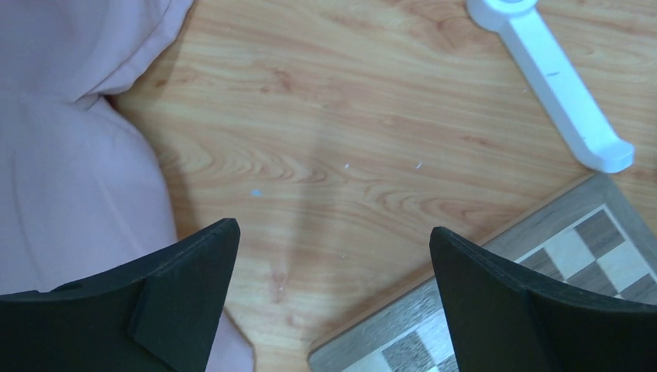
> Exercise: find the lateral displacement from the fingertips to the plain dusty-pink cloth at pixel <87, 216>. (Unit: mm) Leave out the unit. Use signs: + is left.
173
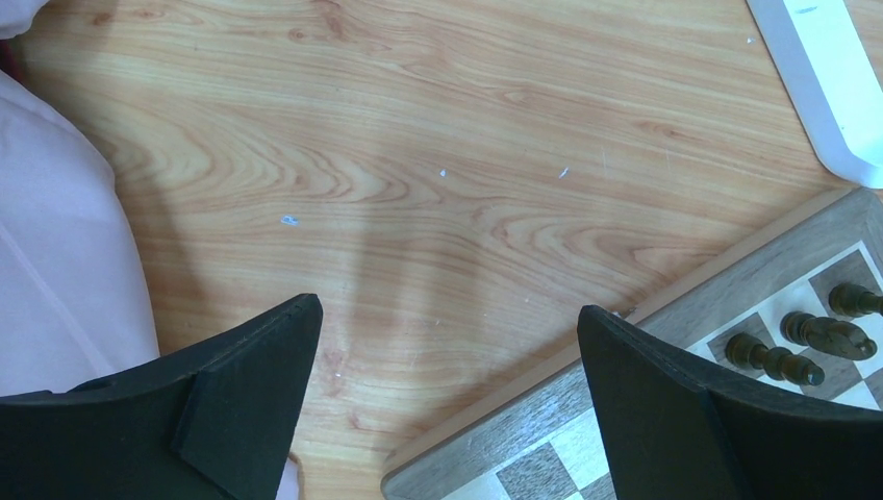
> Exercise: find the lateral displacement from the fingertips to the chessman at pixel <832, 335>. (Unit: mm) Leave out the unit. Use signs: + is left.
-168
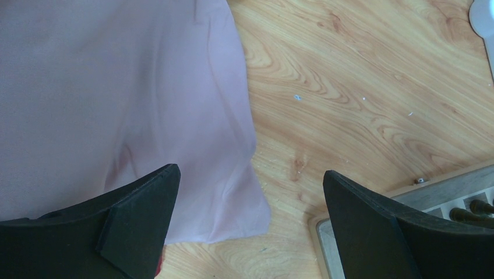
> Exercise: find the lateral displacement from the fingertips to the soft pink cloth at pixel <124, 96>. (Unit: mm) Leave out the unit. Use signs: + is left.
86
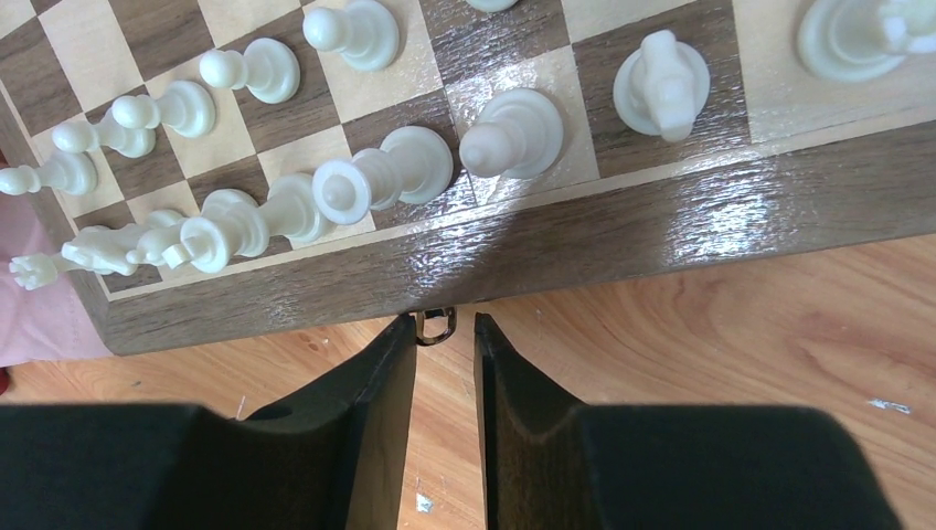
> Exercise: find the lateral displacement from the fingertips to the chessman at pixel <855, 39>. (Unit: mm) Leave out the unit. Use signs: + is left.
-74
